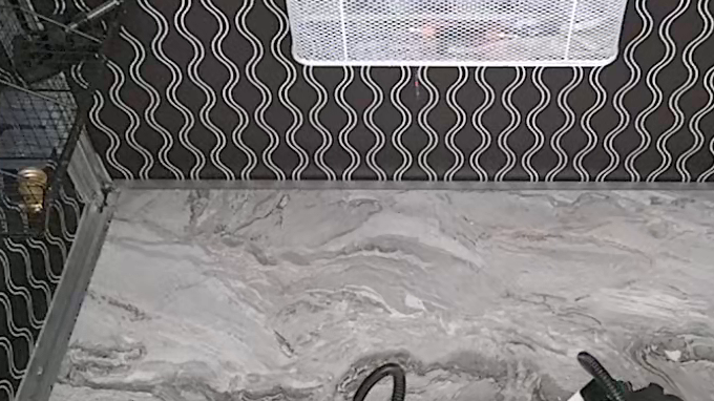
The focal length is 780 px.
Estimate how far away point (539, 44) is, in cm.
91.6
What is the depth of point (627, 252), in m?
1.147
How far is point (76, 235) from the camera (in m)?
1.226
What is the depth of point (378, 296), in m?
1.095
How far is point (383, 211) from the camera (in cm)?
119.5
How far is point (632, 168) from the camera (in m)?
1.248
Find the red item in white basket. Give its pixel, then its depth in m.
(429, 30), 0.973 m
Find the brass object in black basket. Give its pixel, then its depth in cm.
(27, 186), 82.8 cm
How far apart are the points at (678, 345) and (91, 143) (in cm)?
91.0
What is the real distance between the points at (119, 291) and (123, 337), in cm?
8.1
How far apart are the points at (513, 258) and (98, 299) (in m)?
0.589
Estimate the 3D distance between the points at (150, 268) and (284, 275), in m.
0.198
